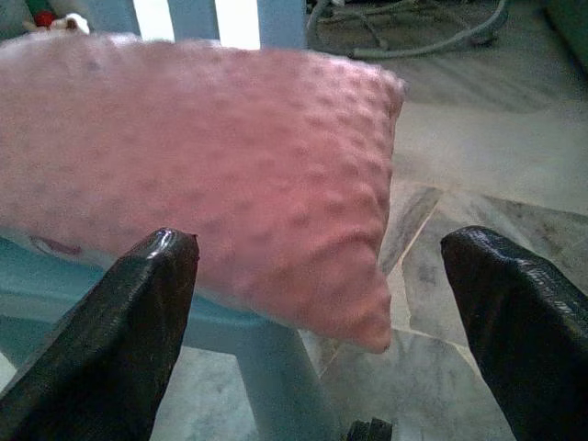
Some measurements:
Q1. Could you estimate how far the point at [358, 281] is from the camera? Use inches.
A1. 6.6

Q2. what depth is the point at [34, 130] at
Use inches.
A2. 9.4

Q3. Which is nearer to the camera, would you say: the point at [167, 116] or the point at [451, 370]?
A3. point at [167, 116]

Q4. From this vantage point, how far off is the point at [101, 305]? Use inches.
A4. 2.5

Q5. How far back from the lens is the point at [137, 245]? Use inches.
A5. 3.3

